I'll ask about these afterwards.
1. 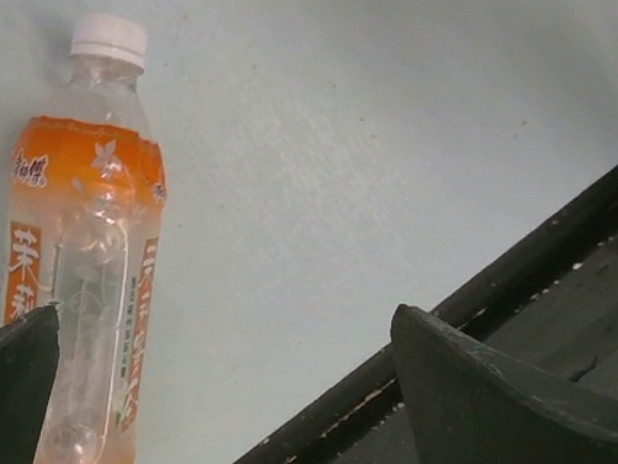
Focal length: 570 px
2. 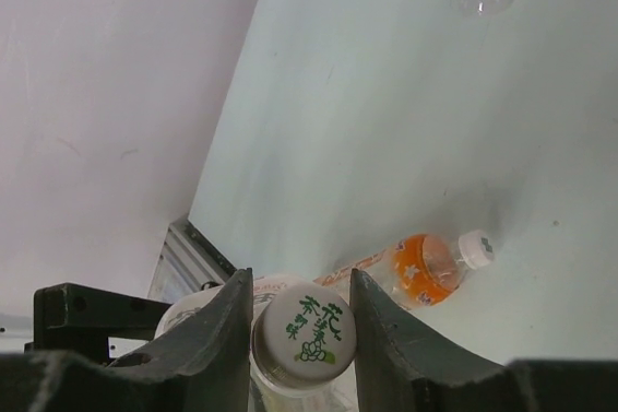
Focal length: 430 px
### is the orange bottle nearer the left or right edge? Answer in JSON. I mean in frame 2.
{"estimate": "right"}

